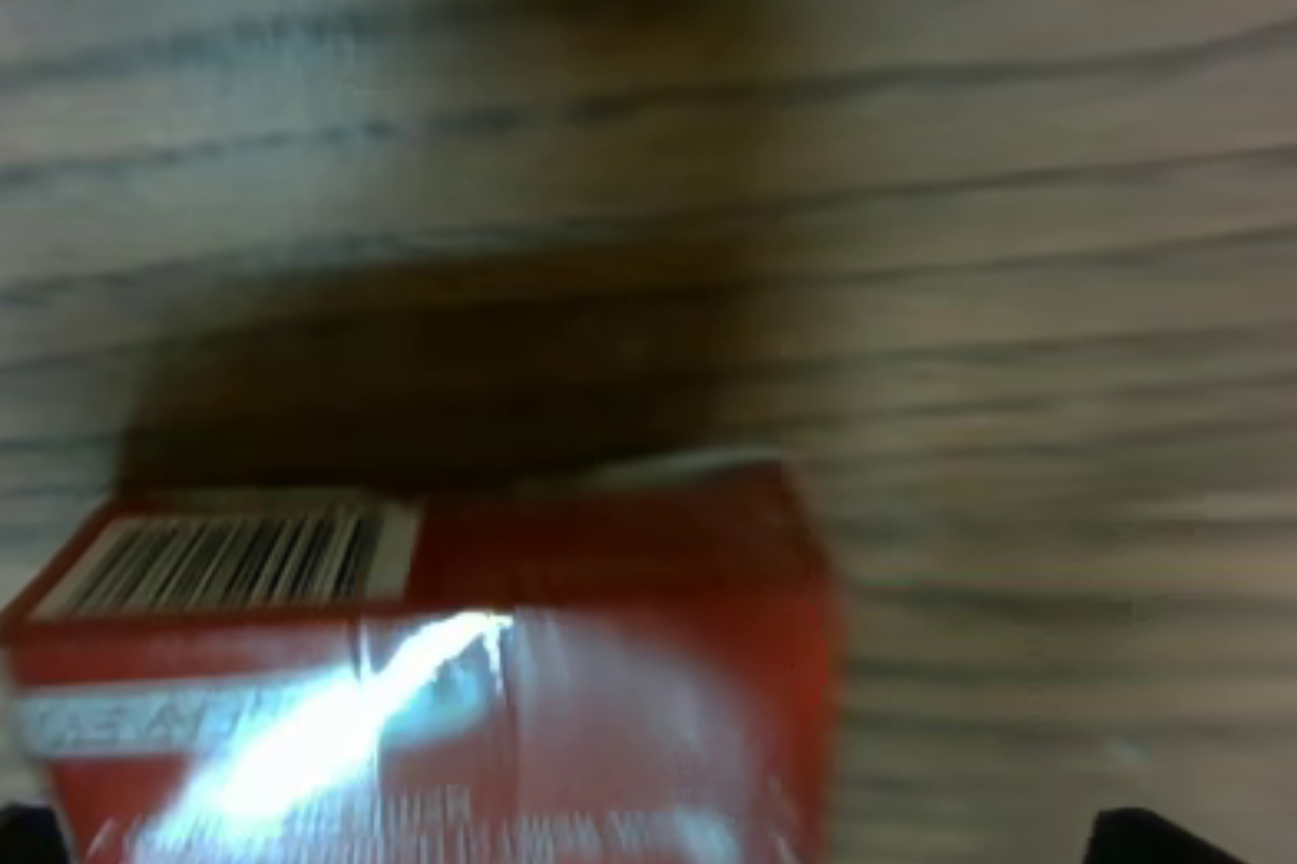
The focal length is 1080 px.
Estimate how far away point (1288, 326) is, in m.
0.108
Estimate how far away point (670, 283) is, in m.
0.104
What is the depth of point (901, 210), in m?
0.102
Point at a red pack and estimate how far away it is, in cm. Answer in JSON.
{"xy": [425, 729], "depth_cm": 8.7}
